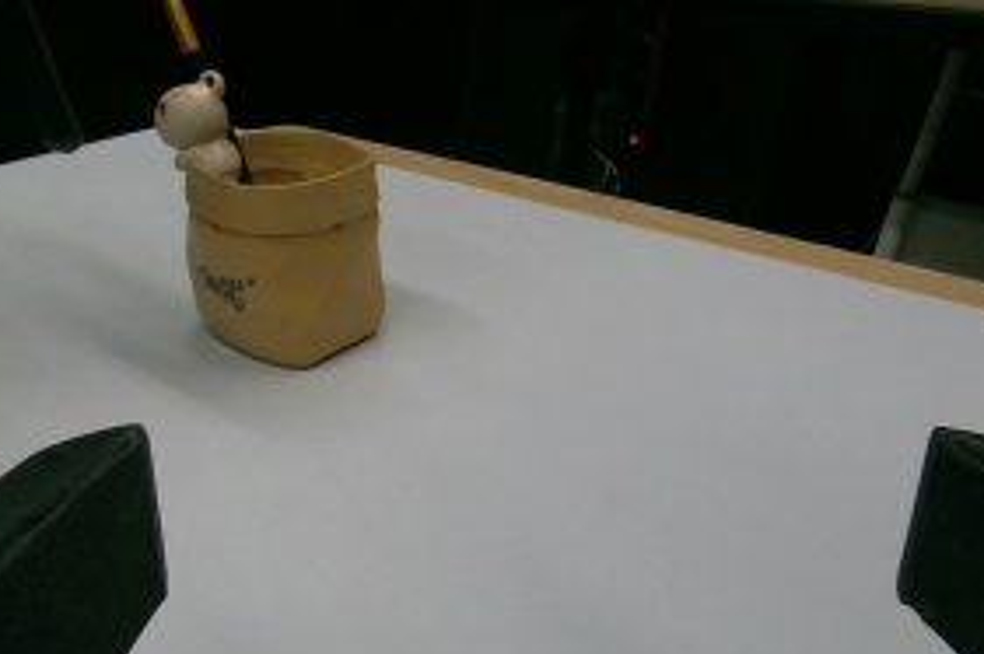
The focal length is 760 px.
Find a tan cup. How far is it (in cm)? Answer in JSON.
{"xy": [285, 232], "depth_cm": 27.9}
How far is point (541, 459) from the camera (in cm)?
26.3
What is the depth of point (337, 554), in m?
0.23
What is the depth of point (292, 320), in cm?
29.7
